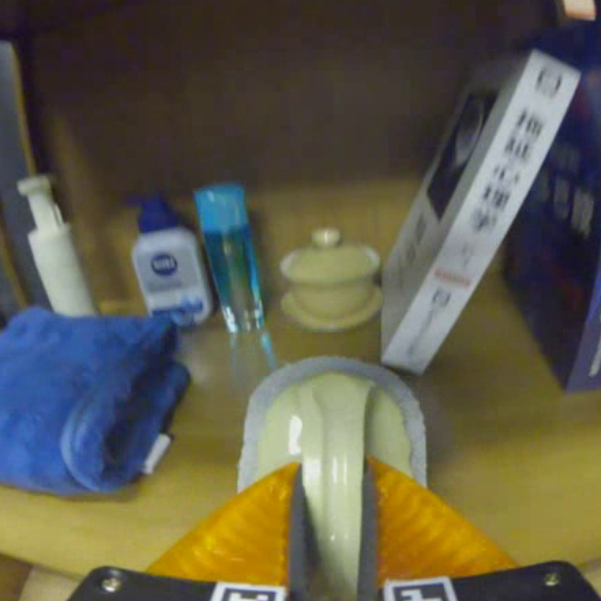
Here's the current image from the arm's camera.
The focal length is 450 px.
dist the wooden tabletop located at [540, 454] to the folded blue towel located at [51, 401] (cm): 28
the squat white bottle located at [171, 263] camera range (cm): 37
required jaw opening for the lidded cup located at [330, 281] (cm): 8
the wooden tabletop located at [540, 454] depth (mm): 227
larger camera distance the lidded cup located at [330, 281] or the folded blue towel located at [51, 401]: lidded cup
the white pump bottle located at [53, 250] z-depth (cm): 34
